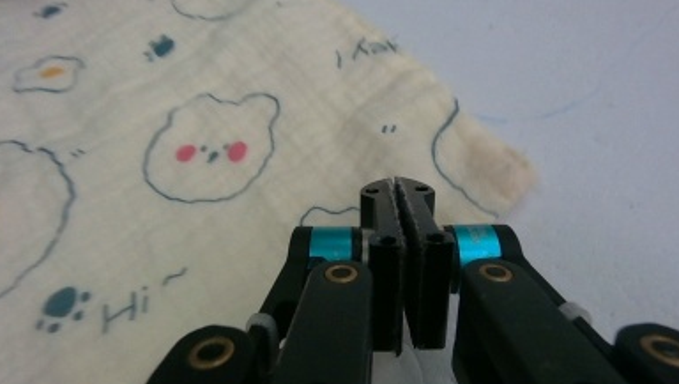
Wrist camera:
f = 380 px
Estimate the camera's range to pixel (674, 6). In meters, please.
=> Roughly 0.147 meters from the viewpoint.
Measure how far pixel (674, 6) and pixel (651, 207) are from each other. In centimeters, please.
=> It's about 9.2 centimeters.
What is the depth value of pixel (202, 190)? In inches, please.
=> Pixel (202, 190) sits about 5.6 inches away.
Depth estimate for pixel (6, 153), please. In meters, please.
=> Close to 0.168 meters.
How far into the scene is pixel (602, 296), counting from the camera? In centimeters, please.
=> 10.3 centimeters from the camera.
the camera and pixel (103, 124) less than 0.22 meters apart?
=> yes
